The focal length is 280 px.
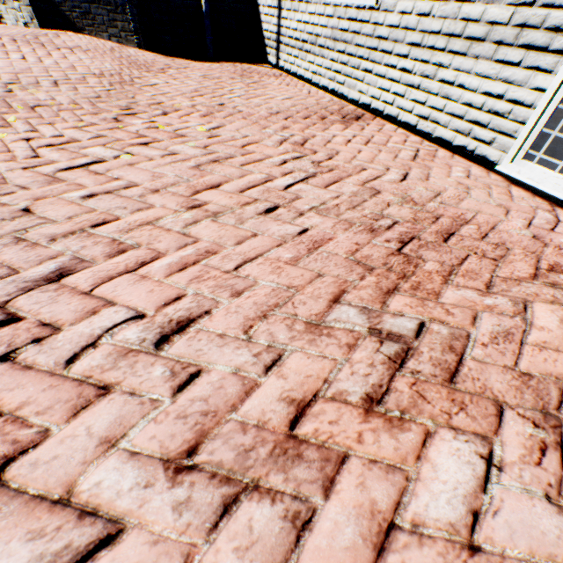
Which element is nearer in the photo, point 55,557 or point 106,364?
point 55,557

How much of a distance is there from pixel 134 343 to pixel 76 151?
6.64 feet

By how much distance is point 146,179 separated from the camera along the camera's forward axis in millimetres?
2072

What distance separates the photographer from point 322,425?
99cm

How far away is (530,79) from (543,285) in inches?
72.2

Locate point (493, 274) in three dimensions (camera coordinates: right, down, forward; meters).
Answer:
(1.25, -0.04, 1.66)

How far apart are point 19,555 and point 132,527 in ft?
0.86

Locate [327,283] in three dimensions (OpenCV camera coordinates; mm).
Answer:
(243, 12, 1482)

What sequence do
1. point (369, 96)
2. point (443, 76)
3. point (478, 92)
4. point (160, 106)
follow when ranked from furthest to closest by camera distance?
point (369, 96)
point (160, 106)
point (443, 76)
point (478, 92)

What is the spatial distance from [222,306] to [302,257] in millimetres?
558

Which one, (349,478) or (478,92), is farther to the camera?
(478,92)

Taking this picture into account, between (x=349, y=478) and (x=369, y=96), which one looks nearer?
(x=349, y=478)

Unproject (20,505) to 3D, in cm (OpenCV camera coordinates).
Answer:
(-72, 61, 77)

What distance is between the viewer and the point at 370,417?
3.34ft

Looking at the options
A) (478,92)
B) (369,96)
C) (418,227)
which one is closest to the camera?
(418,227)

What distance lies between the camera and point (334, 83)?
14.0 feet

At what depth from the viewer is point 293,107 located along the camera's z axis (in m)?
3.75

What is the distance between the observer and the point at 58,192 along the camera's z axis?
1.85 metres

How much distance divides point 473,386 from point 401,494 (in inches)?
21.4

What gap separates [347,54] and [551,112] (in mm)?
2728

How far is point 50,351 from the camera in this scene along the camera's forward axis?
1089mm

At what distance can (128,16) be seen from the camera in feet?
16.6

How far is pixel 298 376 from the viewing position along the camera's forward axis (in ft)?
3.63
